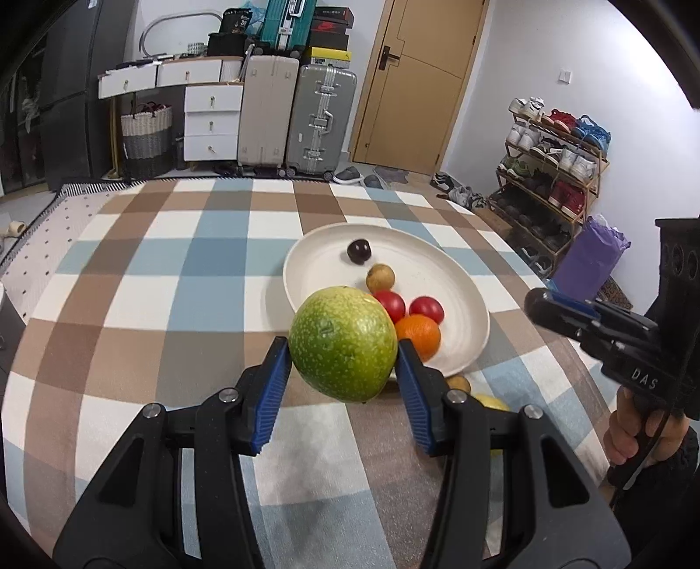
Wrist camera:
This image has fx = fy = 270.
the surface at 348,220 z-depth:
1.4 ft
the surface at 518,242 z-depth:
5.3 ft
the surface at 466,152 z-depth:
7.6 ft
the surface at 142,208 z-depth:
1.1 ft
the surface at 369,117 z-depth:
7.1 ft
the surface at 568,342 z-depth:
1.0 ft
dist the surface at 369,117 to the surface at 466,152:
3.4 ft
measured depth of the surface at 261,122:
4.9 ft
